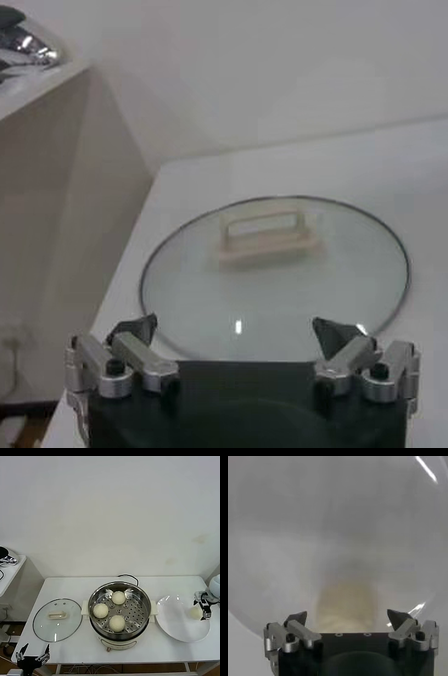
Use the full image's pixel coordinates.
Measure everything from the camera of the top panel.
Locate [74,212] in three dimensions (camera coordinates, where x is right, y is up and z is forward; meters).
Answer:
(-0.308, 0.024, 0.824)

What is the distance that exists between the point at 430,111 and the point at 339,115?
0.507 ft

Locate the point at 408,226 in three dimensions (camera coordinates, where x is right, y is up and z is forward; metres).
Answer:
(0.207, -0.004, 0.449)

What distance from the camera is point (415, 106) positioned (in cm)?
68.1

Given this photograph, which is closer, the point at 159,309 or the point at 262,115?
the point at 159,309

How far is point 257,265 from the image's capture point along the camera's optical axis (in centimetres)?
43.6

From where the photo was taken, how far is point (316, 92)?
0.676 m

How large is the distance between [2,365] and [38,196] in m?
0.594

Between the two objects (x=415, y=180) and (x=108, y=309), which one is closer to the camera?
(x=108, y=309)

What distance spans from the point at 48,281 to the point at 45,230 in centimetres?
14.6

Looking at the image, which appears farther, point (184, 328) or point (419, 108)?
point (419, 108)

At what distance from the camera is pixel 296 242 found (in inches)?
15.74

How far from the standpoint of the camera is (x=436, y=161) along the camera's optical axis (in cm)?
56.2

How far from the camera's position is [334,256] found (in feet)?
1.403

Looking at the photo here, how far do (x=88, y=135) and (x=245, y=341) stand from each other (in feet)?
1.759

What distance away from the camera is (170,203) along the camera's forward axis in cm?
59.6

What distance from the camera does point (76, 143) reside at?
0.741 meters
